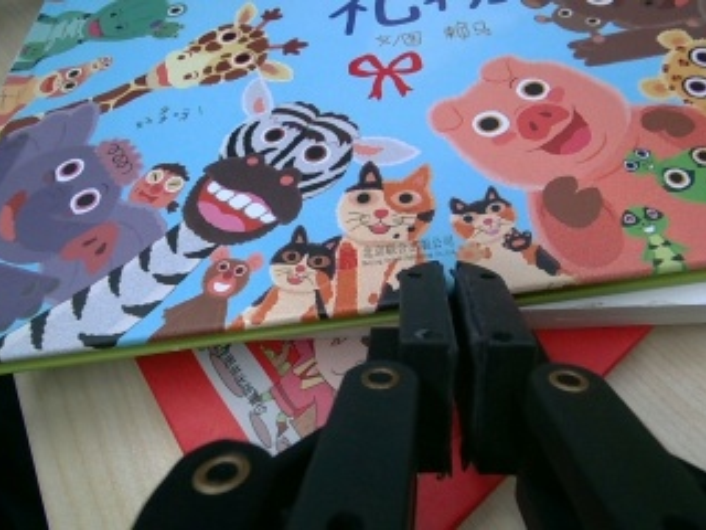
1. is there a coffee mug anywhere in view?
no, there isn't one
2. What distance is the red book seen at 294,383 from the camera at? Give it in cm.
Approximately 10.7 cm
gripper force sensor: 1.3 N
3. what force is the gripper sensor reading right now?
the gripper force sensor reads 1.3 N.
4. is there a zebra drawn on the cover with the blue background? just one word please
yes
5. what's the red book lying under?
the blue book with cartoon animals
